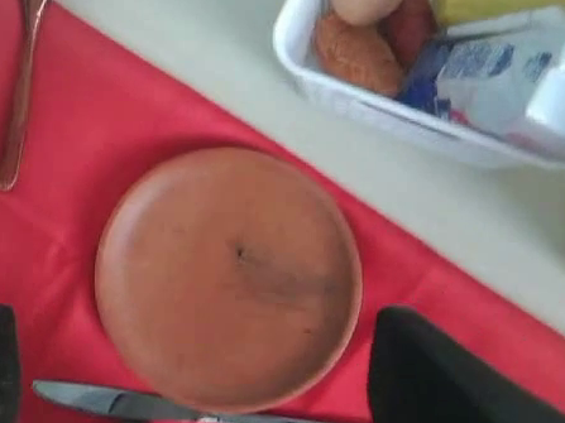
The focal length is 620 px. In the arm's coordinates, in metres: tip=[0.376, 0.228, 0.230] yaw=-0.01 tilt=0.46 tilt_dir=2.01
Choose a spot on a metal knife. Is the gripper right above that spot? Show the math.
Metal knife: at (128, 404)
Where the gripper would land: (274, 261)
Error right in the image ≈ -0.084 m
Error up in the image ≈ -0.085 m
Image right, in the arm's axes = (cos(yaw), sin(yaw)) = (cos(-0.01), sin(-0.01)) = (1.000, -0.010)
Image up, in the arm's axes = (-sin(yaw), cos(yaw)) = (0.010, 1.000)
Move = error right × image right + error up × image up = -0.084 × (1.000, -0.010) + (-0.085) × (0.010, 1.000) = (-0.085, -0.084) m
New position = tip + move = (0.376, 0.228) + (-0.085, -0.084) = (0.291, 0.144) m
Distance to move = √((-0.085)² + (-0.084)²) = 0.120 m
Lined up (within 0.02 m)? 0.120 ≥ 0.02, so no
